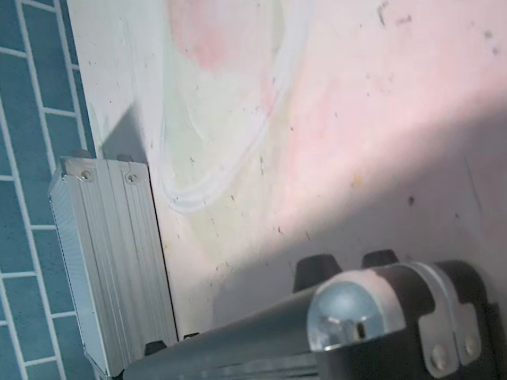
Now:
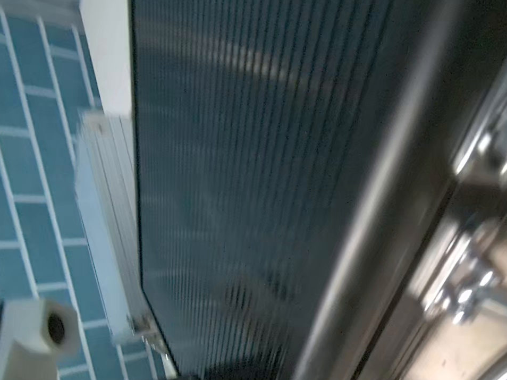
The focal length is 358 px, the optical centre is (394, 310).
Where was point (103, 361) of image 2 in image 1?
[75, 365]
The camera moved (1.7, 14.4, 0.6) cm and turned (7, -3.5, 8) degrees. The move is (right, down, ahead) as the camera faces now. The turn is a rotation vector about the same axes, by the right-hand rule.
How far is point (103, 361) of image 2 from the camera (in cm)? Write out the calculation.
Same point in image 1: (75, 365)
Lens distortion: small
With the camera's turn undone = (75, 365) rotated by (-7, 3.5, -8) degrees = (116, 449)
Shift in y = 449 - 361 = 88 px
Pixels from centre = 449 - 310 = 139 px
Depth = (focal length · move down - pixels from centre · move ahead) / shift = (358 · 14.4 - 139 · 0.6) / 88 = (5155.2 - 83.4) / 88 = 5071.8 / 88 = 57.6 cm
